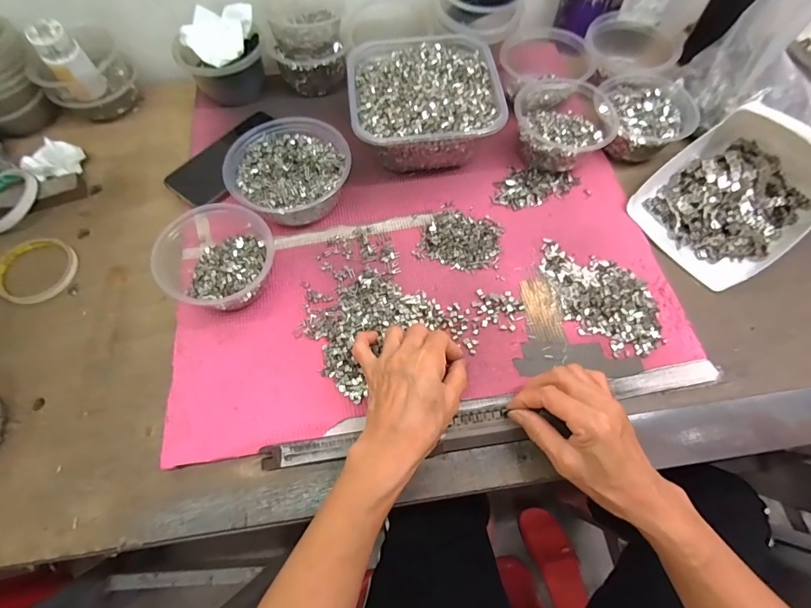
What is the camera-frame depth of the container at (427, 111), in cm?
51.2
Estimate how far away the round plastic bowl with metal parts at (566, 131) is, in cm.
50.8
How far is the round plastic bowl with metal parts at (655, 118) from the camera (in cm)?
52.5
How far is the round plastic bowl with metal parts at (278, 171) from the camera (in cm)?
48.4
